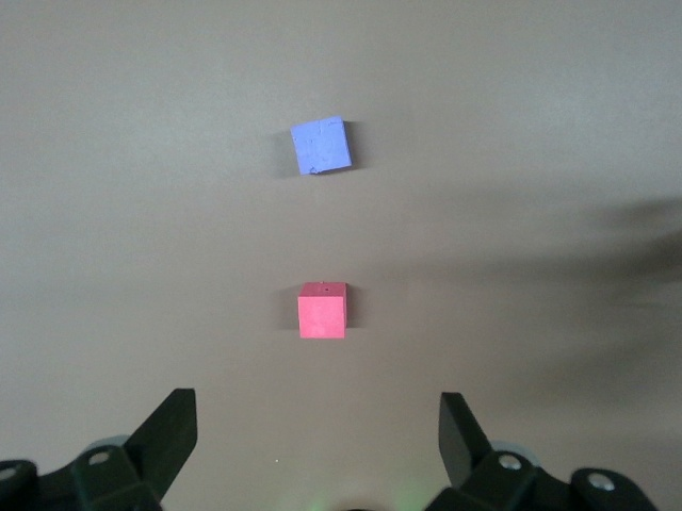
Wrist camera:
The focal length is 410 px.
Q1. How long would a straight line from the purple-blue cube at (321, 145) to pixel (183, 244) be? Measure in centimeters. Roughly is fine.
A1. 25

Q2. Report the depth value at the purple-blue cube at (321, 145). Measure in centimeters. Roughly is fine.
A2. 49

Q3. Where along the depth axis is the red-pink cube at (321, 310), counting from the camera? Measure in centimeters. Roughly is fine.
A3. 54

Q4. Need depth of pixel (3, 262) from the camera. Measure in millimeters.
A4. 613

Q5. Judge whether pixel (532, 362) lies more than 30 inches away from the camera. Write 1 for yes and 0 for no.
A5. 0

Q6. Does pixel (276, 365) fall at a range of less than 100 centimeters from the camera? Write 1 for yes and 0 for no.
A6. 1

